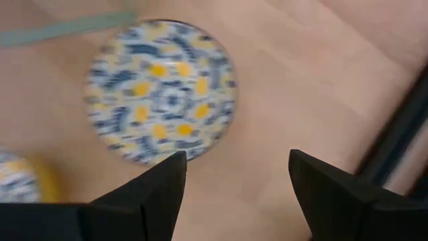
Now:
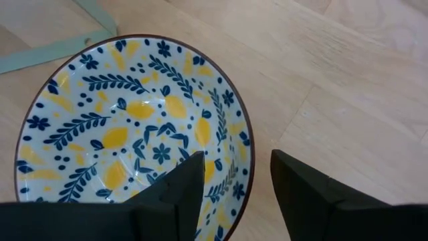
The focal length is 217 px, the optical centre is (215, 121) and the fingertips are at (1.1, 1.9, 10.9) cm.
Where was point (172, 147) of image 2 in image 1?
[180, 96]
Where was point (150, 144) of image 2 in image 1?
[165, 94]
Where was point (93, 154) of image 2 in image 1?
[128, 99]
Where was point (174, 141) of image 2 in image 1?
[182, 92]
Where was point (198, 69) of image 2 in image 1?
[204, 43]
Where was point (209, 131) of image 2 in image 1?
[206, 83]
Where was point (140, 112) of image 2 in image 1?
[159, 71]
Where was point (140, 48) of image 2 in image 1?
[169, 29]
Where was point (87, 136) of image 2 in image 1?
[125, 85]
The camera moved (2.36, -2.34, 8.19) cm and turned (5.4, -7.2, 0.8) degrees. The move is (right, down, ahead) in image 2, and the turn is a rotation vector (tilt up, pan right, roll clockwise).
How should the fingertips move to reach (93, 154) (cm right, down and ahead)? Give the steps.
Match in image 1: (128, 99)
Lens distortion: small
With the camera's turn undone = (128, 99) rotated by (-5.4, 7.2, -0.8) degrees = (158, 121)
Parallax in x = 158 - 93 = 65 px
Pixels from centre = 158 - 215 = -57 px
Depth = (focal length · move right - pixels from centre · move ahead) / parallax = (217 · 2.36 - (-57) · 8.19) / 65 = (512.12 - (-466.83)) / 65 = 978.95 / 65 = 15.1 cm
Right of the camera = (x - centre x) · depth / focal length = (93 - 215) · 15.1 / 217 = -8.5 cm
Down from the camera = (y - centre y) · depth / focal length = (154 - 121) · 15.1 / 217 = 2.3 cm
Offset = (right, down, depth) - fingertips = (-8.5, 2.3, 15.1) - (1.1, 1.9, 10.9) = (-9.6, 0.4, 4.2) cm
Would closing now pinch that exact spot? no
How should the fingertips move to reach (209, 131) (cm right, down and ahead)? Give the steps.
Match in image 1: (206, 83)
Lens distortion: small
With the camera's turn undone = (206, 83) rotated by (-5.4, 7.2, -0.8) degrees = (233, 104)
Parallax in y = 104 - 131 = -27 px
Pixels from centre = 104 - 121 = -17 px
Depth = (focal length · move down - pixels from centre · move ahead) / parallax = (217 · (-2.34) - (-17) · 8.19) / (-27) = (-507.78 - (-139.23)) / (-27) = -368.55 / (-27) = 13.7 cm
Right of the camera = (x - centre x) · depth / focal length = (209 - 215) · 13.7 / 217 = -0.4 cm
Down from the camera = (y - centre y) · depth / focal length = (131 - 121) · 13.7 / 217 = 0.6 cm
Offset = (right, down, depth) - fingertips = (-0.4, 0.6, 13.7) - (1.1, 1.9, 10.9) = (-1.5, -1.3, 2.8) cm
Would closing now pinch that exact spot? no
